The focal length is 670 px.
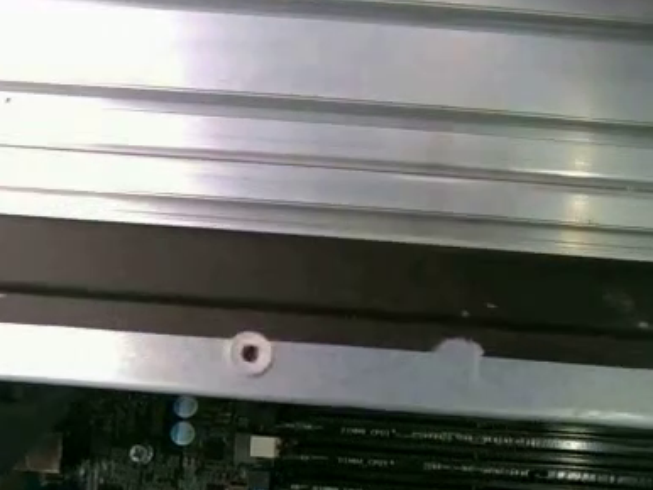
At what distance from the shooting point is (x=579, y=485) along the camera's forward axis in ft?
0.700

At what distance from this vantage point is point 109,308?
74 mm

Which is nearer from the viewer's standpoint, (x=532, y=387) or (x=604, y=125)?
(x=532, y=387)

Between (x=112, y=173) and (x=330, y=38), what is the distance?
0.315 feet

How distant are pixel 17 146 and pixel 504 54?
186mm

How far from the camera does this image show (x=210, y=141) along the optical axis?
0.255 metres

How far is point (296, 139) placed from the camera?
25.6 cm

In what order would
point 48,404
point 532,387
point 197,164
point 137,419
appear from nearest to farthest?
point 532,387 → point 48,404 → point 137,419 → point 197,164

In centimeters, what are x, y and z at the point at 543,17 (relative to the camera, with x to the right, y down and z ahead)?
(8.2, -8.5, 26.2)

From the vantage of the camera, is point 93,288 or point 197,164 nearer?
point 93,288

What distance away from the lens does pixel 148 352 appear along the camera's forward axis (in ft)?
0.241

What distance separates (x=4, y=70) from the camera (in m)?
0.255

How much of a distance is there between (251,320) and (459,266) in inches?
0.93

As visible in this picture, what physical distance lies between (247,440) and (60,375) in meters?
0.143

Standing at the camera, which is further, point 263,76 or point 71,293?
point 263,76

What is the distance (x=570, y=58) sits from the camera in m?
0.261

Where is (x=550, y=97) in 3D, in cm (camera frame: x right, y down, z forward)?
(8.4, -5.5, 25.9)

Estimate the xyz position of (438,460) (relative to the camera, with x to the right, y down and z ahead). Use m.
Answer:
(0.037, 0.071, 0.214)

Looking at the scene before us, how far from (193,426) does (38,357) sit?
0.150m

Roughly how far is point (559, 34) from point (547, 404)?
22.1 centimetres

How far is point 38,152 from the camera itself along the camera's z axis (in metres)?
0.253

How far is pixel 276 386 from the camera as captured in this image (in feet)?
0.240

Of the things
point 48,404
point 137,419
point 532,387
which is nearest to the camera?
point 532,387
